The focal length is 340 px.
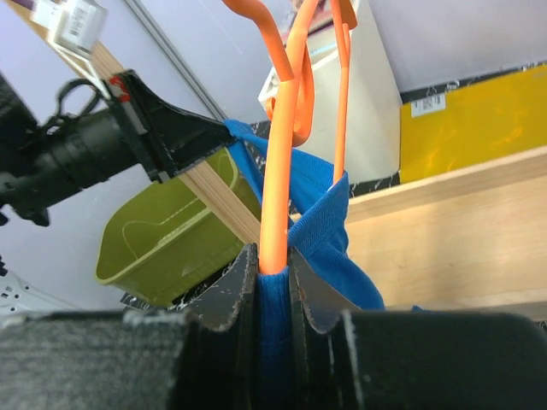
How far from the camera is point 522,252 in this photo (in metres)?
0.456

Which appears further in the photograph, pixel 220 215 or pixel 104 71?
pixel 220 215

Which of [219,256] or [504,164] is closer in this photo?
[504,164]

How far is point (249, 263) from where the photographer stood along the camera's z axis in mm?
118

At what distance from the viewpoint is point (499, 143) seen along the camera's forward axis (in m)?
0.595

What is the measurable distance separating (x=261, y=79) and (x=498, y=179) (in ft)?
2.336

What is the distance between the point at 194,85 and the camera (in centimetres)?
110.0

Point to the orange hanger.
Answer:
(281, 172)

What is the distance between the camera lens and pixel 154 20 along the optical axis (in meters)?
0.977

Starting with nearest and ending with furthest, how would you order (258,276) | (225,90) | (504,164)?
1. (258,276)
2. (504,164)
3. (225,90)

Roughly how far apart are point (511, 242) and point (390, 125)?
12.18 inches

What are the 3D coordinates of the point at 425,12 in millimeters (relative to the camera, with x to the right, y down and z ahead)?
(308, -409, 688)

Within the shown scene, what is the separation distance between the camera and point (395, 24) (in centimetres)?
72.8

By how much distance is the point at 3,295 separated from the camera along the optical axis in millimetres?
469

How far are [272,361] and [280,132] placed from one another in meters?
0.083

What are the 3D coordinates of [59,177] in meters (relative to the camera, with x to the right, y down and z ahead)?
(-0.181, -0.026, 0.275)

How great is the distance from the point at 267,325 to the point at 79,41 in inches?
10.55

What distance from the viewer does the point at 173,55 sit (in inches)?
40.80
